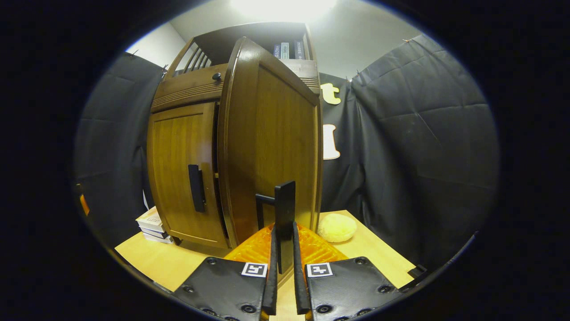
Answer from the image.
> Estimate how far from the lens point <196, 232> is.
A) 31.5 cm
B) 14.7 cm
A) 31.5 cm
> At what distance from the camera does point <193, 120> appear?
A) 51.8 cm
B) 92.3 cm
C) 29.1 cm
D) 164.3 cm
C) 29.1 cm
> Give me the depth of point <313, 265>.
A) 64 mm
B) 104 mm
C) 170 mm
A) 64 mm
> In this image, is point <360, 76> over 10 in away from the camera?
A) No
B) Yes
B) Yes
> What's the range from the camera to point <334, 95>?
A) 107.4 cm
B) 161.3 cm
A) 107.4 cm
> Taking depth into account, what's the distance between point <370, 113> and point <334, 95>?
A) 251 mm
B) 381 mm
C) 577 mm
B) 381 mm
